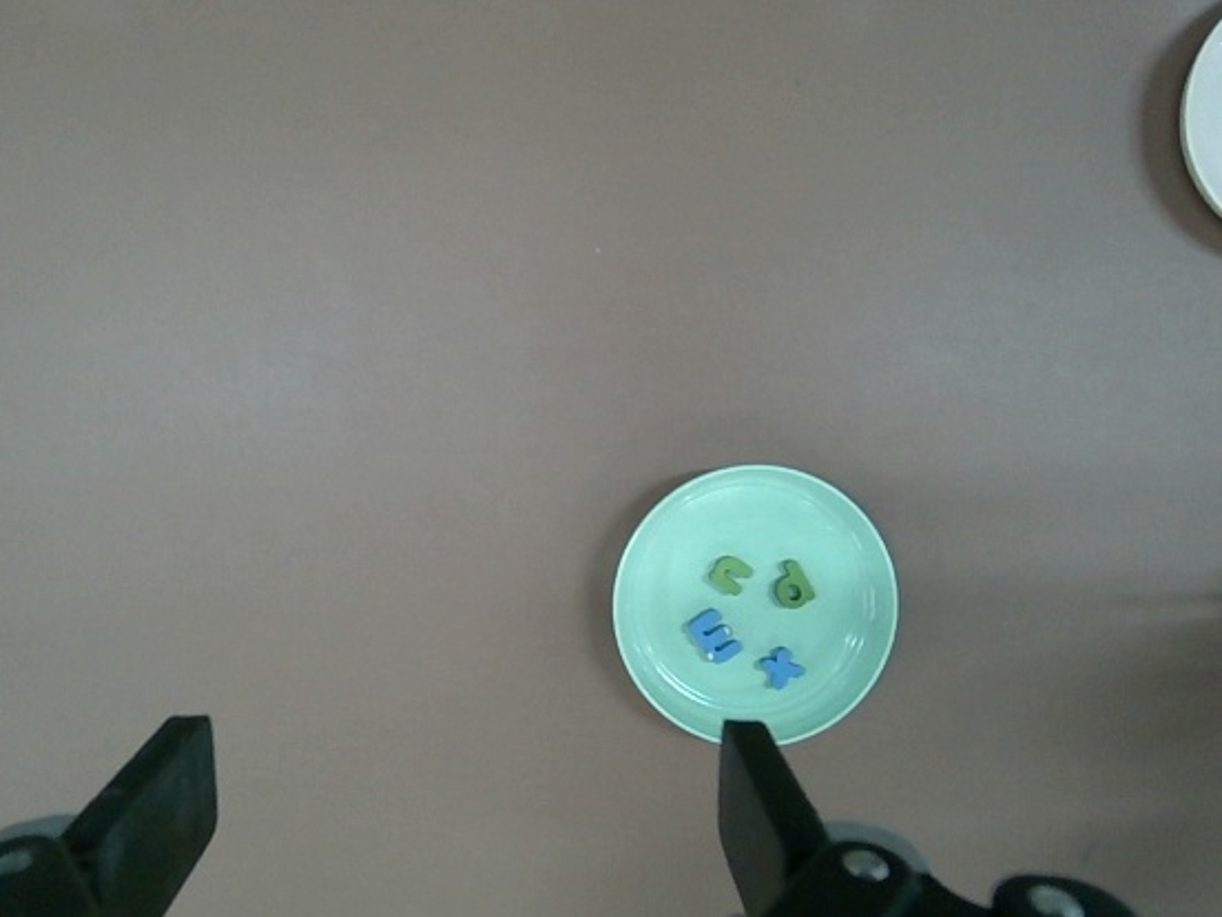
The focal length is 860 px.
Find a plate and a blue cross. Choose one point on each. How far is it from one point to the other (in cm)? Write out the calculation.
Plate: at (718, 621), depth ≈ 61.8 cm
Blue cross: at (775, 665), depth ≈ 61.6 cm
Gap in the image plane ≈ 5.2 cm
Depth gap = 61.8 - 61.6 = 0.2 cm
Straight-line distance = sqrt(gap in the image plane^2 + depth gap^2) = sqrt(5.2^2 + 0.2^2) = 5.2 cm
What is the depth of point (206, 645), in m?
0.633
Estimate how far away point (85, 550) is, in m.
0.633
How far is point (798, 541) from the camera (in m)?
0.618
